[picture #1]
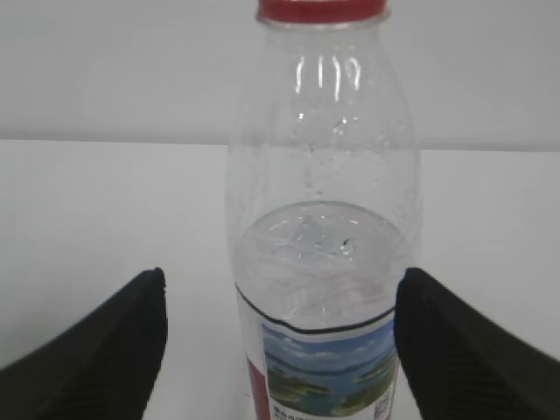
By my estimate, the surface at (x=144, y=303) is ten centimetres from the camera.
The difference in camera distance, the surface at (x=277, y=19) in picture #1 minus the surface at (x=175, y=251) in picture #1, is six centimetres.
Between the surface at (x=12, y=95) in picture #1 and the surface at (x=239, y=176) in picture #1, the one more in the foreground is the surface at (x=239, y=176) in picture #1.
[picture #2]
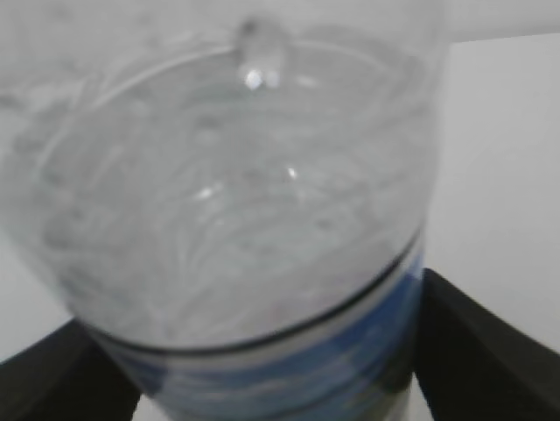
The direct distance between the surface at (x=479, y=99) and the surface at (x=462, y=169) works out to seven centimetres.
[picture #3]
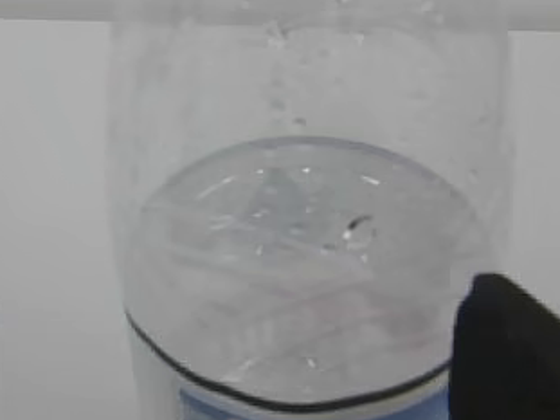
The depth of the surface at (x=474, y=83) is forty centimetres.
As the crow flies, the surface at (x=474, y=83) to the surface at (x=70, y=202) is nineteen centimetres.
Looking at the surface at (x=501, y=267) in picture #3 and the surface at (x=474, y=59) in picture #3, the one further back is the surface at (x=474, y=59) in picture #3.
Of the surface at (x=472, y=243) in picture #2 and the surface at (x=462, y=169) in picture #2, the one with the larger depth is the surface at (x=462, y=169) in picture #2.
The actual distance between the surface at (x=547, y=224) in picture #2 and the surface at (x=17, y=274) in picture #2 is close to twenty-seven centimetres.
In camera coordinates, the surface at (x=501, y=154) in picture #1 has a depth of forty-two centimetres.
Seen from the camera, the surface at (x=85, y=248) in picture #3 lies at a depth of thirty-three centimetres.
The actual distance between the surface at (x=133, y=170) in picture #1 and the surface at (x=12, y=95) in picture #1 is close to eighteen centimetres.
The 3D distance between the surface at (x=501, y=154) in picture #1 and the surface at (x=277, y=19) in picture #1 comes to twenty-five centimetres.
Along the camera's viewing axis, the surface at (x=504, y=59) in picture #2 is thirty centimetres out.
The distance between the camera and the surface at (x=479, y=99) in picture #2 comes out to twenty-eight centimetres.
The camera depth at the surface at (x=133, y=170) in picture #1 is forty-four centimetres.
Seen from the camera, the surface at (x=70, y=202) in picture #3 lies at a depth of thirty-five centimetres.
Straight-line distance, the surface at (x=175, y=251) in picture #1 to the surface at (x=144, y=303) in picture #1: twenty-four centimetres.
